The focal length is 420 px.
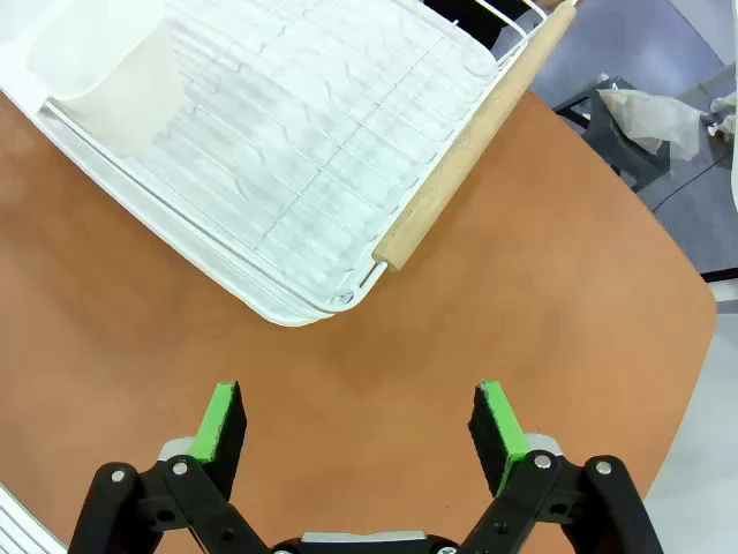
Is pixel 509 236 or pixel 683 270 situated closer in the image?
pixel 509 236

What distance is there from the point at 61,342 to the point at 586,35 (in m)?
1.817

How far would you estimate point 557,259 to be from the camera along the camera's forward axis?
346 millimetres

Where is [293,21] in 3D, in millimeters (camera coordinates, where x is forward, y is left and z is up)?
(340, 73, 253)

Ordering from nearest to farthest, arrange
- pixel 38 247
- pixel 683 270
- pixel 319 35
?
pixel 38 247, pixel 319 35, pixel 683 270

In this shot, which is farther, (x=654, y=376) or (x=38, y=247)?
(x=654, y=376)

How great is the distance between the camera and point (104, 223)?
0.292 meters

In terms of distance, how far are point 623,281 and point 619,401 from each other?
11.8 centimetres

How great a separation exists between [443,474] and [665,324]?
28.6 cm

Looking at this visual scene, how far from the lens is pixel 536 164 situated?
354 mm

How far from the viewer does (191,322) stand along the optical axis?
29.6cm

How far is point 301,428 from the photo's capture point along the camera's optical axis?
0.965 feet

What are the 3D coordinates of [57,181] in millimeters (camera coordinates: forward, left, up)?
(287, 276, 91)

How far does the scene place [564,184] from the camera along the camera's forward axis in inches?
14.08

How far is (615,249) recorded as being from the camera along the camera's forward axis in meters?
0.361

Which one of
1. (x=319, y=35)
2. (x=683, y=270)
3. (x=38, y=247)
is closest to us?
(x=38, y=247)

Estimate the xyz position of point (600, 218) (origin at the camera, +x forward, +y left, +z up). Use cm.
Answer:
(36.2, -22.5, 6.5)

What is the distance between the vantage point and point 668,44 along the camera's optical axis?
1411 millimetres

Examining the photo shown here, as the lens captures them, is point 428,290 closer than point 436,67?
Yes

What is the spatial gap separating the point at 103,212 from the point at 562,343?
1.336 ft

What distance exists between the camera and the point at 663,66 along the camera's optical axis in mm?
1367

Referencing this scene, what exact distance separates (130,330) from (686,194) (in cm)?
171.9

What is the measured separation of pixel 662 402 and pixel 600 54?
149.9cm
